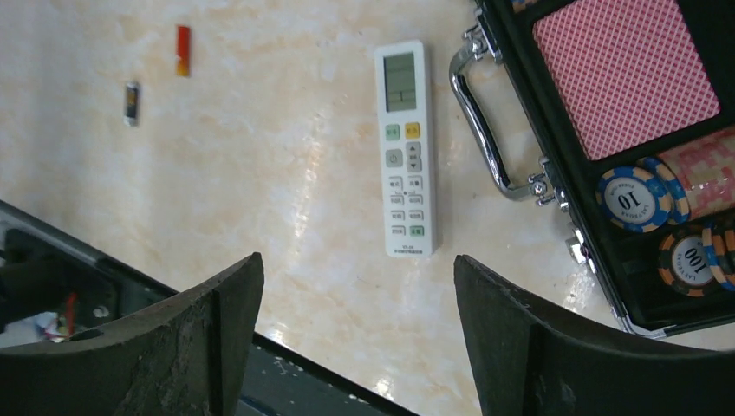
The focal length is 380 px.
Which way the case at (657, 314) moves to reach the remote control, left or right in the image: left.
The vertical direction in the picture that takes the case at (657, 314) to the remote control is up.
